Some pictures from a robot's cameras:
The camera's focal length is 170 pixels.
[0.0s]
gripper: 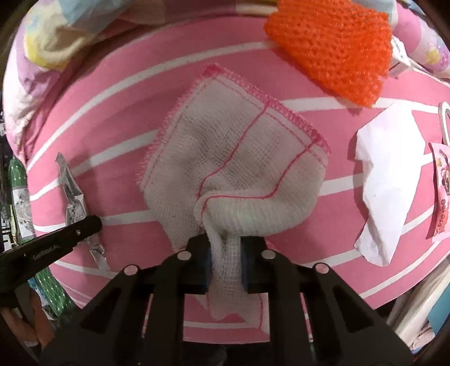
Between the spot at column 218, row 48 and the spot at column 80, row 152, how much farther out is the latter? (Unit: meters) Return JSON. {"result_m": 0.021}
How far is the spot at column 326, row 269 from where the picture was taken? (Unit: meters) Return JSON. {"result_m": 0.064}
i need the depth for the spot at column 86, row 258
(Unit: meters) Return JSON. {"result_m": 0.149}
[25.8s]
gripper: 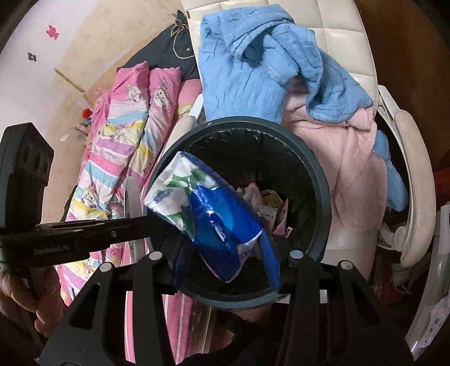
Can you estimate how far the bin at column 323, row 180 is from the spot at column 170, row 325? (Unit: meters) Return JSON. {"result_m": 0.738}
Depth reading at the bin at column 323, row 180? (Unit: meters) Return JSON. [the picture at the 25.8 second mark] {"result_m": 0.188}
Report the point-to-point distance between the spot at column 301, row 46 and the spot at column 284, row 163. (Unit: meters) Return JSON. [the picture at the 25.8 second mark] {"result_m": 0.200}
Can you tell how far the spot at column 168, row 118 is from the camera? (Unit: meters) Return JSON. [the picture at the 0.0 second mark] {"result_m": 0.120}
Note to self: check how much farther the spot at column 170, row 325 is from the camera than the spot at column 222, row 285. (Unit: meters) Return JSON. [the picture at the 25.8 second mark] {"result_m": 0.265}
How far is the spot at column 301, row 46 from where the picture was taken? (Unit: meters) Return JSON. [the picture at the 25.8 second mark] {"result_m": 0.188}
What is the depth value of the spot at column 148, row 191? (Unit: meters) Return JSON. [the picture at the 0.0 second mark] {"result_m": 0.121}
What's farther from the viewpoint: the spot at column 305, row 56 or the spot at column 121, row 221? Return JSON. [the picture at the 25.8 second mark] {"result": "spot at column 305, row 56"}
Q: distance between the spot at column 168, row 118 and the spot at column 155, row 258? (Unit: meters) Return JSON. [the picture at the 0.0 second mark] {"result_m": 0.117}
